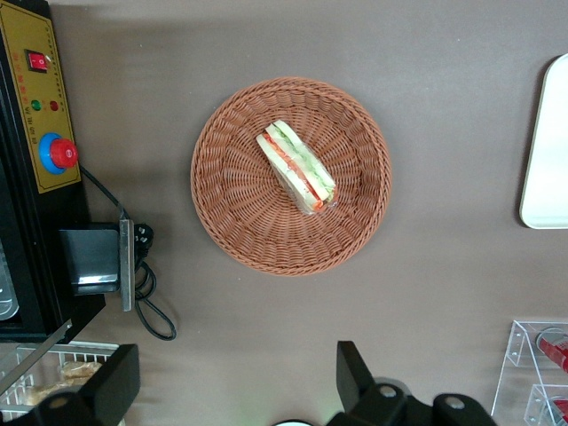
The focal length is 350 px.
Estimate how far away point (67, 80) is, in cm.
51.9
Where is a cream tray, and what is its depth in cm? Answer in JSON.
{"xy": [548, 142], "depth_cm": 52.4}
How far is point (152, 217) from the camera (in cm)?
57.8
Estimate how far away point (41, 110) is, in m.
0.455
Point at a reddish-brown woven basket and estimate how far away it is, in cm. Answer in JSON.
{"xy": [232, 199], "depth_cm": 55.3}
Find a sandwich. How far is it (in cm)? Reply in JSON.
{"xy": [296, 168], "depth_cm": 45.4}
